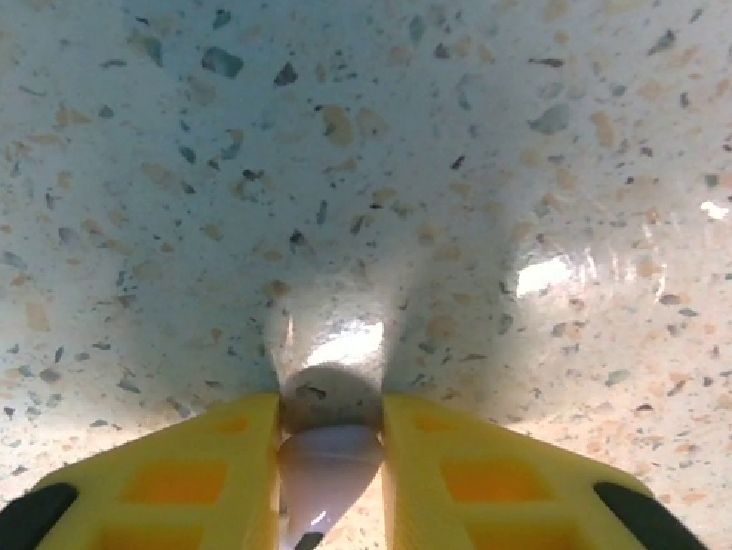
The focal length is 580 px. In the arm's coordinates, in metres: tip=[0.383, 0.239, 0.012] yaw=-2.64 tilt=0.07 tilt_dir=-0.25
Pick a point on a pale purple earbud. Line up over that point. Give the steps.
Pale purple earbud: at (325, 481)
Going straight down, the gripper lands at: (330, 423)
Gap right in the picture ≈ -0.001 m
Gap up in the picture ≈ -0.004 m
Picture right, in the arm's axes = (cos(yaw), sin(yaw)) = (cos(-2.64), sin(-2.64)) = (-0.877, -0.481)
Picture up, in the arm's axes = (-sin(yaw), cos(yaw)) = (0.481, -0.877)
Move = gap right · picture right + gap up · picture up = -0.001 · (-0.877, -0.481) + (-0.004) · (0.481, -0.877) = (-0.001, 0.004) m
Target = tip + move = (0.383, 0.239) + (-0.001, 0.004) = (0.382, 0.243) m
Length of the move = √((-0.001)² + 0.004²) = 0.004 m
Already lined up (within 0.02 m)? 0.004 < 0.02, so yes
